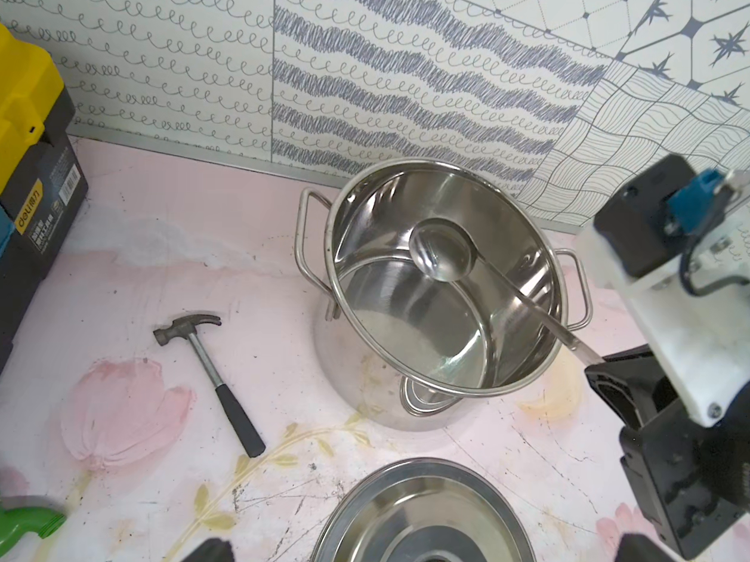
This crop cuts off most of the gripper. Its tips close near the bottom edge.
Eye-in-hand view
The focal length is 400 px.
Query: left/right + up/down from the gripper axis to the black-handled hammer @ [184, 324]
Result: Left 10.4 inches and down 4.1 inches
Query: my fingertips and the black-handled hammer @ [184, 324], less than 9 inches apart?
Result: Nope
